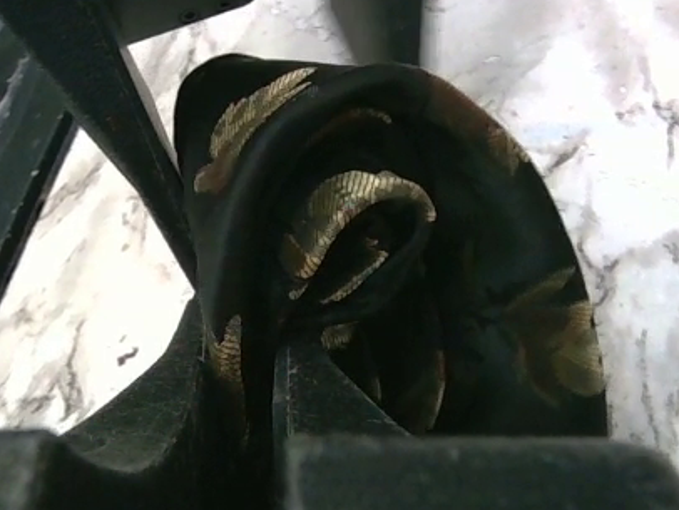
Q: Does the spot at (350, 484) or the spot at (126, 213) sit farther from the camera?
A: The spot at (126, 213).
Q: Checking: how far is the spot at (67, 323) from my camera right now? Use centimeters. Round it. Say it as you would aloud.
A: Twenty-six centimetres.
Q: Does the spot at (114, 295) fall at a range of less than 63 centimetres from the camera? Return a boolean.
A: True
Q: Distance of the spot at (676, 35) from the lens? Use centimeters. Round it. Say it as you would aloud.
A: Twenty centimetres.
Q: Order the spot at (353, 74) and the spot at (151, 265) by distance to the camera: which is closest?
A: The spot at (353, 74).
